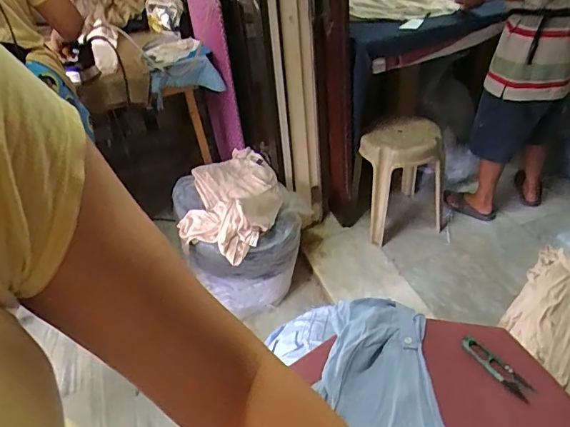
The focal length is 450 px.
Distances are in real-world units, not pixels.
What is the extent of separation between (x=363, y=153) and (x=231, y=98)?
56.2 cm

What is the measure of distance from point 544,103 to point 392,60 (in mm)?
617

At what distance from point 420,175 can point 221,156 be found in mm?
900

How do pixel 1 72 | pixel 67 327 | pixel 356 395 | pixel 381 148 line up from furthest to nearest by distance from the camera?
pixel 381 148 > pixel 356 395 > pixel 67 327 > pixel 1 72

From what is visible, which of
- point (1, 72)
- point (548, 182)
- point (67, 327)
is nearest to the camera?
point (1, 72)

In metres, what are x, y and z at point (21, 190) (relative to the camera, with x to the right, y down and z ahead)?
(-0.129, -0.011, 0.222)

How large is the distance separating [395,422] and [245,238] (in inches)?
40.96

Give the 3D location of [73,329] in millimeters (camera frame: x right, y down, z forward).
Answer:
(-136, 74, 290)

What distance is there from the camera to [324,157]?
76.09 inches

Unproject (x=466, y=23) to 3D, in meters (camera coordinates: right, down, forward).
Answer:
(0.627, -0.659, 1.567)

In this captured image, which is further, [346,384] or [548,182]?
[548,182]

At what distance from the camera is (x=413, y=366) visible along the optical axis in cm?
57.2

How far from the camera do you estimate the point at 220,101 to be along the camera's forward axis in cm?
182.0

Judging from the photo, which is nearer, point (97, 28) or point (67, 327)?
point (67, 327)

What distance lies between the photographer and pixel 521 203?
2.016 meters

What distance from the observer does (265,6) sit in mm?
1468

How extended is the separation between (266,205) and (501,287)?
34.94 inches

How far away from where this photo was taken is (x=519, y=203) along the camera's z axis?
2.016m

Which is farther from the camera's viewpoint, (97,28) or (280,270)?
(97,28)

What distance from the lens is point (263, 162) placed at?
5.909 feet

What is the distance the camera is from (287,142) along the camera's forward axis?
5.915 ft

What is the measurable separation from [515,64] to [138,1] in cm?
160.0

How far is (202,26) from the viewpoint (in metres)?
1.715
